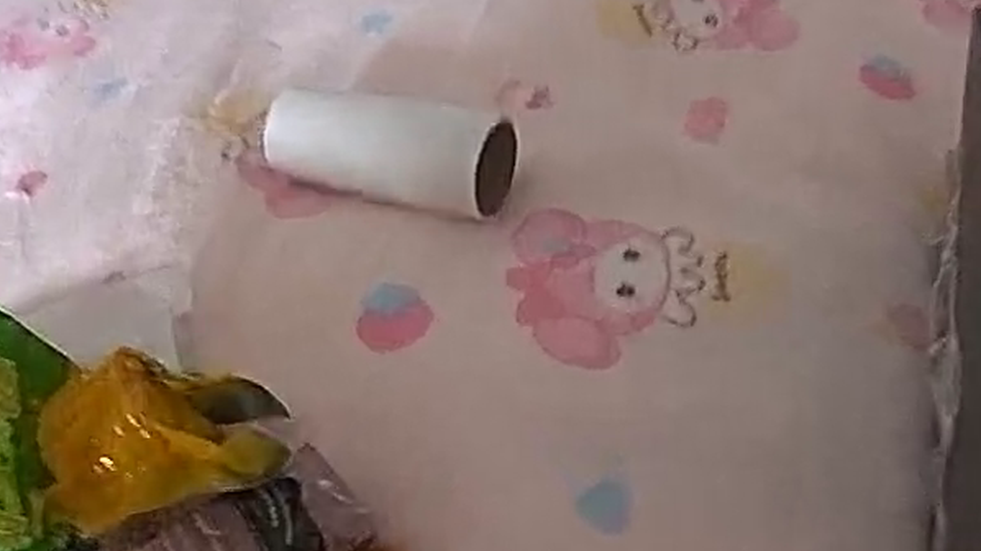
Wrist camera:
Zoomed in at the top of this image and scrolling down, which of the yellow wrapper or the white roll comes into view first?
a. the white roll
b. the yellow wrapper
a. the white roll
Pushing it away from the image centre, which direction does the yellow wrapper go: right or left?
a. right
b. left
b. left
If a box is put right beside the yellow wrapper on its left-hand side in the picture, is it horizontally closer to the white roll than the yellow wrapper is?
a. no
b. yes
a. no
